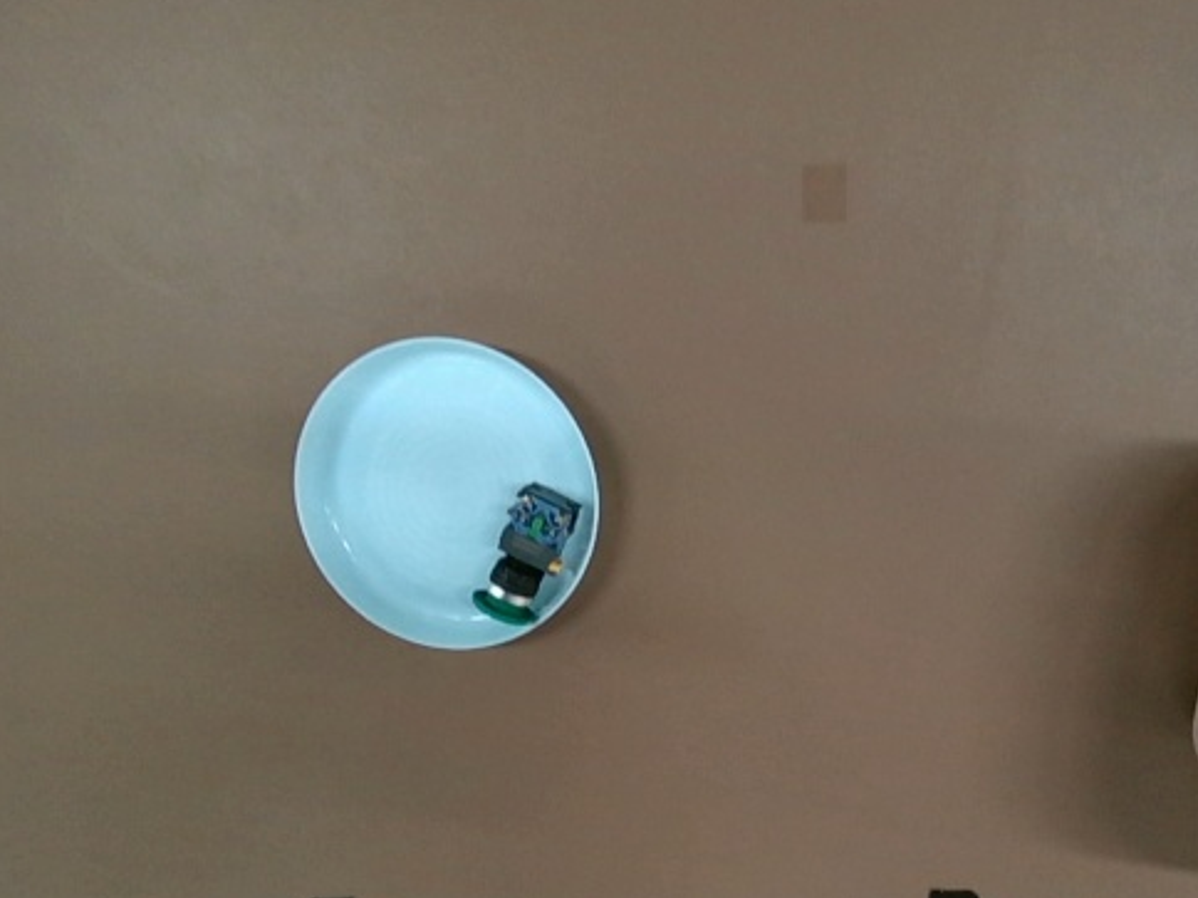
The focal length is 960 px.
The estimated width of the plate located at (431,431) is 18.2 cm.
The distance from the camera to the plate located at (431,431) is 56.8 cm.
